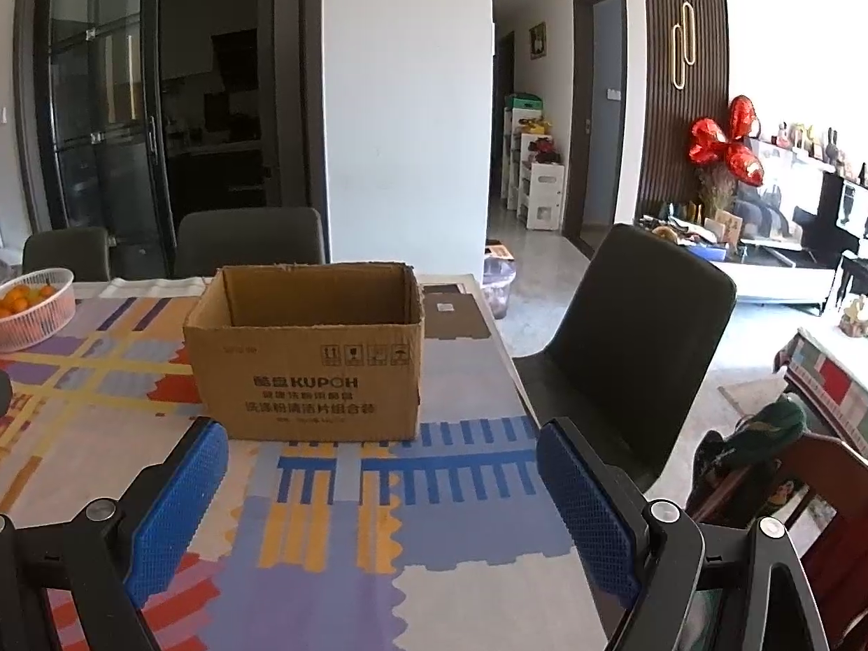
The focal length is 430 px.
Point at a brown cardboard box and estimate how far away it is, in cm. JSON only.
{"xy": [296, 352], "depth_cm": 39.0}
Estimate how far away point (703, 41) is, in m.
1.695
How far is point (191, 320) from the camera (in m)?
0.397
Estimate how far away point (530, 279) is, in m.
2.696
